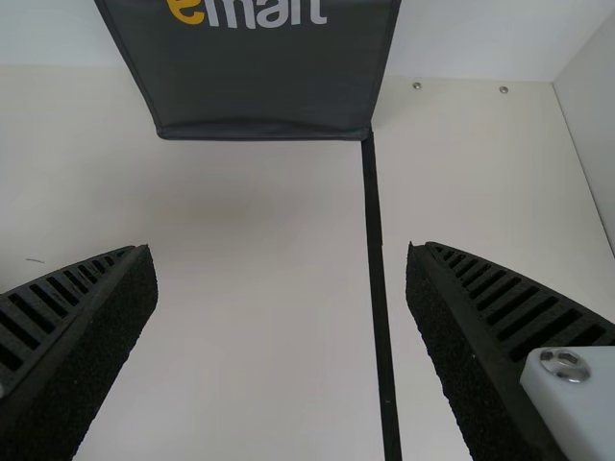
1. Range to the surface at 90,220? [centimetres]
46.9 centimetres
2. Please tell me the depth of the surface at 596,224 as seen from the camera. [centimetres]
50.2 centimetres
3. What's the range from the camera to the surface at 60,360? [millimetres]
70 millimetres
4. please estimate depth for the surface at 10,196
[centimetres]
47.8 centimetres
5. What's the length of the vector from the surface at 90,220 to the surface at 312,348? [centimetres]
31.6 centimetres
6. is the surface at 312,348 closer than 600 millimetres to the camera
yes
